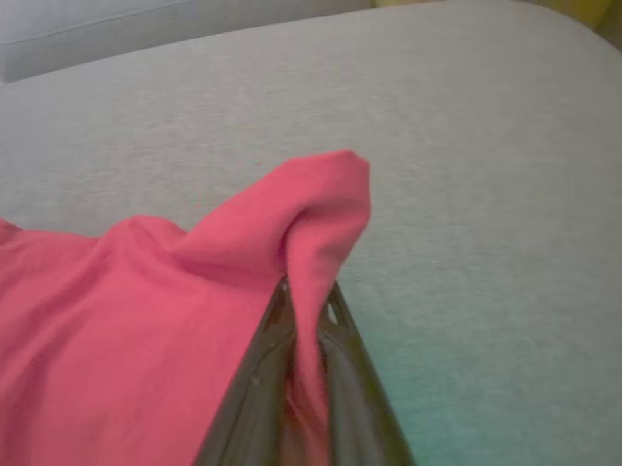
Input: Depth reading at the point at (430, 46), in mm? Say it as you would aloud.
Output: two hundred sixty-two millimetres
Input: From the camera, how far is the point at (225, 76), in mm? Say it as you would aloud.
Output: two hundred fifty-two millimetres
Input: As seen in the photo, which lies farther from the camera: the point at (192, 34) or the point at (324, 26)?
Output: the point at (192, 34)
Input: What's the camera's distance to the point at (43, 327), in mm? Say it as you would aloud.
Output: one hundred twenty-six millimetres
Input: Between the point at (0, 228) and the point at (449, 144), what's closest to the camera?
Output: the point at (0, 228)
